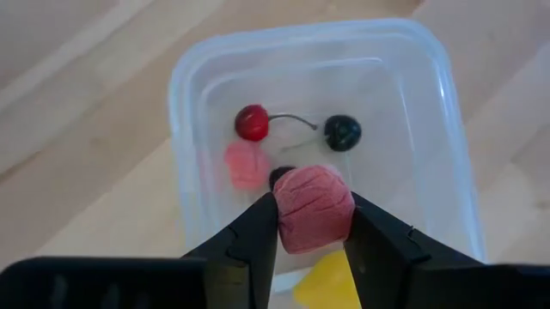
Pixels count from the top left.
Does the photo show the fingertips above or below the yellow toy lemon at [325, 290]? above
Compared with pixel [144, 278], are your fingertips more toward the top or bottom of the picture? top
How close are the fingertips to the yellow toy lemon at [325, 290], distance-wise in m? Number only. 0.119
